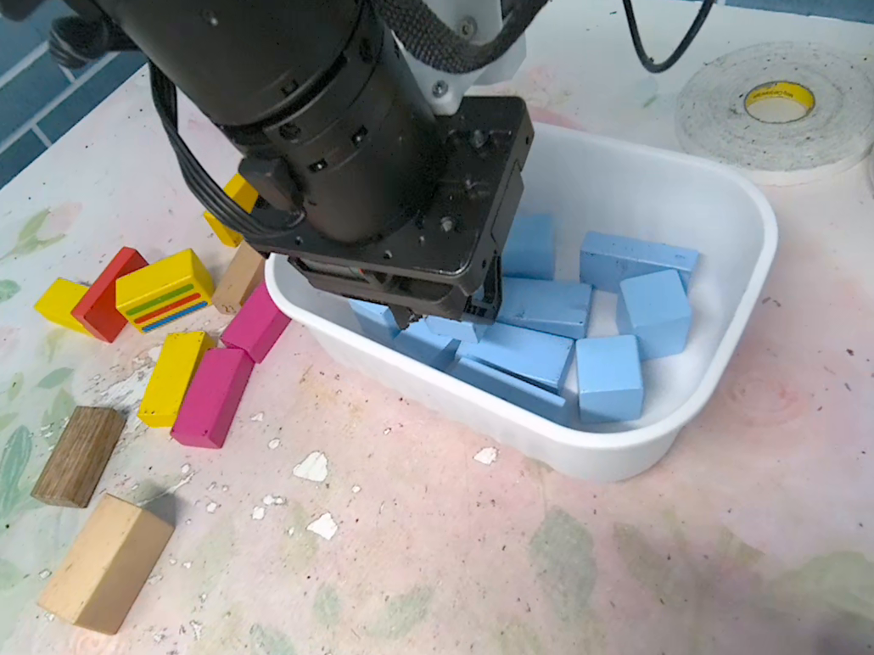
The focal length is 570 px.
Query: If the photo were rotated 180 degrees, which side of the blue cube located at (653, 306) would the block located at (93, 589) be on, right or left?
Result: right
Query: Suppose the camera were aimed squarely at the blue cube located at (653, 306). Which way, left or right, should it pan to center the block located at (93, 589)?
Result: left
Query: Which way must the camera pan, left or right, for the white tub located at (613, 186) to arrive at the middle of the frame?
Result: right
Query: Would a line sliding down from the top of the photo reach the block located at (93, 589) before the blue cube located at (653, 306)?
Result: no
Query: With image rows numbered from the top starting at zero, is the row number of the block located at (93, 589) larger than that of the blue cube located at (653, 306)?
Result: yes
